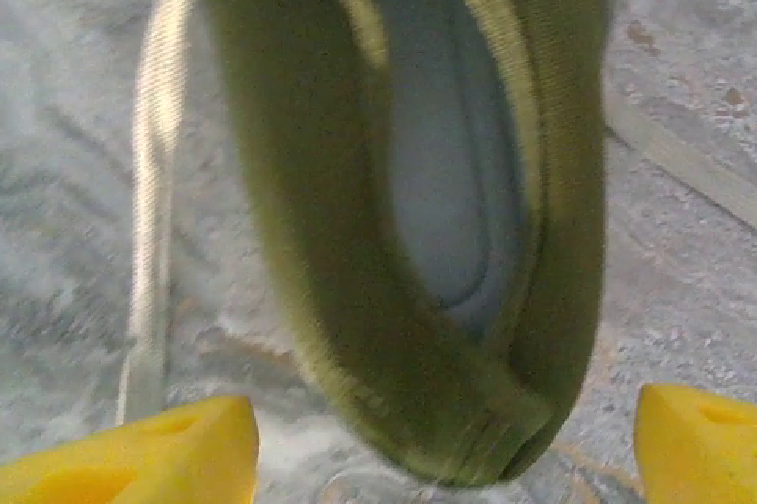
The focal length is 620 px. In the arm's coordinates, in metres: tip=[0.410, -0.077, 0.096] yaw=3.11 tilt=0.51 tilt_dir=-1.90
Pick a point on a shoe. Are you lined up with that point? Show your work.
Shoe: pixel (449, 244)
Spot straight below the gripper: (415, 371)
Error right in the image ≈ 0.011 m
Error up in the image ≈ 0.024 m
Image right, in the arm's axes = (cos(yaw), sin(yaw)) = (cos(3.11), sin(3.11)) = (-1.000, 0.032)
Image up, in the arm's axes = (-sin(yaw), cos(yaw)) = (-0.032, -1.000)
Move = error right · image right + error up · image up = 0.011 · (-1.000, 0.032) + 0.024 · (-0.032, -1.000) = (-0.012, -0.024) m
New position = tip + move = (0.410, -0.077) + (-0.012, -0.024) = (0.398, -0.101) m
Distance to move = √((-0.012)² + (-0.024)²) = 0.027 m
Lined up (within 0.02 m)? 0.027 ≥ 0.02, so no
